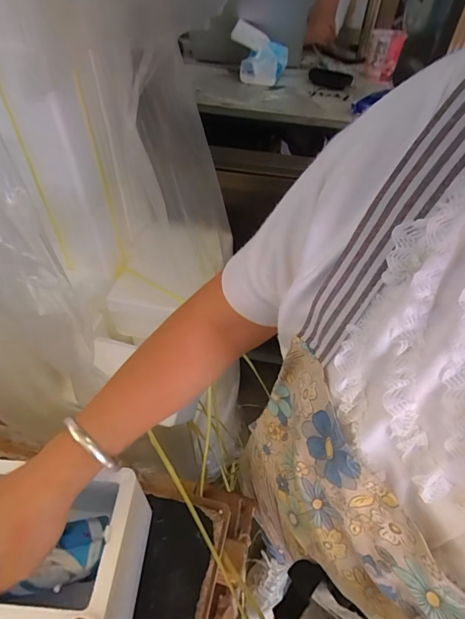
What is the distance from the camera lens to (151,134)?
2.303ft

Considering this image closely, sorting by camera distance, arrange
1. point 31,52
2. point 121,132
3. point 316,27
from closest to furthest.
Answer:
point 31,52 → point 121,132 → point 316,27

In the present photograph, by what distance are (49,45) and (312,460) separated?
55.0 cm

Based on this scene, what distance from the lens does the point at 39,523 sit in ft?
0.978

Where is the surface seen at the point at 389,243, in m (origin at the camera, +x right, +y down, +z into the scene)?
(0.084, -0.035, 0.195)

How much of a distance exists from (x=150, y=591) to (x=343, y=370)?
0.374 metres

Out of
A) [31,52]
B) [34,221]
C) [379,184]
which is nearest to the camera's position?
[379,184]

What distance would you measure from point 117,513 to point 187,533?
0.145 metres

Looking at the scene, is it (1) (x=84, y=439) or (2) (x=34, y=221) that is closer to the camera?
(1) (x=84, y=439)

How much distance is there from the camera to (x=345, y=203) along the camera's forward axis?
21.4 cm

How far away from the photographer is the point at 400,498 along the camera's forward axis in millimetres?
220

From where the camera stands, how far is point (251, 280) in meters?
0.293

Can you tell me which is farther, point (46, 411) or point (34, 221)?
point (46, 411)

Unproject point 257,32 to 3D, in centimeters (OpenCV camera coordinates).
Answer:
(6.2, -68.0, 89.6)

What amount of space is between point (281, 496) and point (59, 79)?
62.3 centimetres

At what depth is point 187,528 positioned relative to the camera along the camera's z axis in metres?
0.450

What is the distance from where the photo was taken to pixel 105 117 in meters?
0.659

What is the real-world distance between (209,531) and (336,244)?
39.9cm

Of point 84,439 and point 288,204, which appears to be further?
point 84,439

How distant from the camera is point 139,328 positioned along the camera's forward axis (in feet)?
2.575

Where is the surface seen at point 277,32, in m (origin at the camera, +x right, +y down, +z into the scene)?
(0.118, -0.733, 0.966)

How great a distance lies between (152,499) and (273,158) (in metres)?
0.714

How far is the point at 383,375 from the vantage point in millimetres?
211
